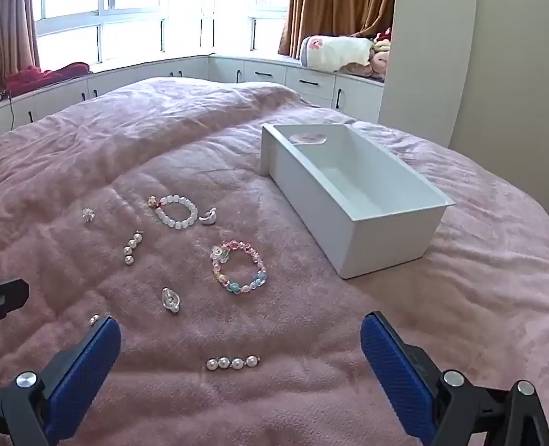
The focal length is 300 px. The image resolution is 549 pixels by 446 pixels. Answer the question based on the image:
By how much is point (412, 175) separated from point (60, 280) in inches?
20.35

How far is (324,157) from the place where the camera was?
597 millimetres

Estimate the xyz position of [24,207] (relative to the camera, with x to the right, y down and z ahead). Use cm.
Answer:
(-41.2, -2.9, 36.6)

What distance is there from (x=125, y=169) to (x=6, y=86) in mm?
1511

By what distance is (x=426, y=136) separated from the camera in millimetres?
1278

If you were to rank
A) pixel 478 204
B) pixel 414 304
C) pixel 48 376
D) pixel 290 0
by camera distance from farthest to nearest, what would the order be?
pixel 290 0
pixel 478 204
pixel 414 304
pixel 48 376

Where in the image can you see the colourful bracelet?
[239,268]

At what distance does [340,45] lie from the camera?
1.56m

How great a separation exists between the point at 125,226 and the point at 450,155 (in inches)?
34.29

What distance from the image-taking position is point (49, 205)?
1.262 feet

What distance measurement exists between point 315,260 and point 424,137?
4.004ft

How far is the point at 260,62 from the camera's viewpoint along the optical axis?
1.92m

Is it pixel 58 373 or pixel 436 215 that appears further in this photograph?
pixel 436 215

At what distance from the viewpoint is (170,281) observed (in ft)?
1.11

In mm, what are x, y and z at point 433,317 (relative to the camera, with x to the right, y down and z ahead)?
(198, 113, 315)

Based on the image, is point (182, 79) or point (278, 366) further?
point (182, 79)

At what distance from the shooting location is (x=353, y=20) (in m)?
1.82

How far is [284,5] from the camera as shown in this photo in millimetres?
2192
